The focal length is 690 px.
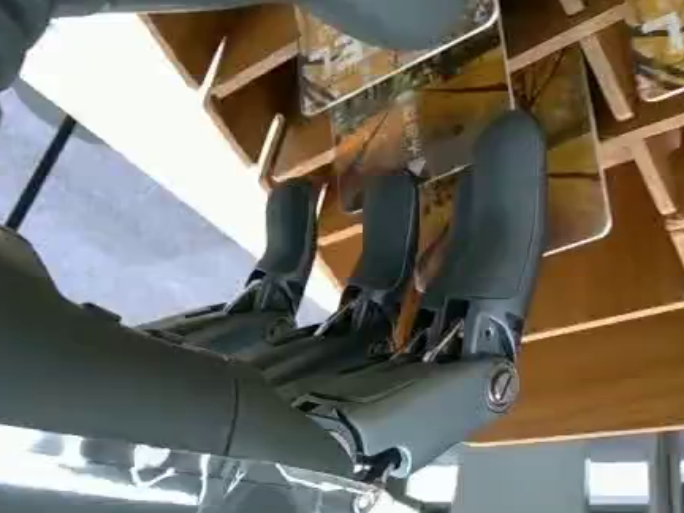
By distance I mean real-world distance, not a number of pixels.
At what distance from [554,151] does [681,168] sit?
0.118ft

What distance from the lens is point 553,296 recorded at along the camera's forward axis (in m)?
0.20

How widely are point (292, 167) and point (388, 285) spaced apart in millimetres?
57

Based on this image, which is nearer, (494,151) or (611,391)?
(494,151)

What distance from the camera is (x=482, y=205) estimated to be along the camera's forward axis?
0.13 metres

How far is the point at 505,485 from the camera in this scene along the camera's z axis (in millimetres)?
1040

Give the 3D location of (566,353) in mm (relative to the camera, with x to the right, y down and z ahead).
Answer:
(74, 32, 220)

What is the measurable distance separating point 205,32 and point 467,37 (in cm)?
8.8

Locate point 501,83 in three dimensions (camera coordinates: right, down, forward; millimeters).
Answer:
(33, -36, 138)

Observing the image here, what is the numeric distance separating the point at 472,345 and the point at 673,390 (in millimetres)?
97

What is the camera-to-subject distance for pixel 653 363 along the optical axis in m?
0.20

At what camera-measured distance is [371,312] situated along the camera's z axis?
154mm

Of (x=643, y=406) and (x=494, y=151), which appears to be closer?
(x=494, y=151)

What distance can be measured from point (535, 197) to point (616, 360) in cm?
9.8

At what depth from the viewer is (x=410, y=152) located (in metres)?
0.15

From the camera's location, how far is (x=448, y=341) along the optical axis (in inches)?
4.98

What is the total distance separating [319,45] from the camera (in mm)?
160

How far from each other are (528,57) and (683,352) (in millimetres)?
105

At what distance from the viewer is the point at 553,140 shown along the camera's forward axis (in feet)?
0.50

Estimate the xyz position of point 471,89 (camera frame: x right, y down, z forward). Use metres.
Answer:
(0.028, -0.036, 0.143)

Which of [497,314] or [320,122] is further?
[320,122]
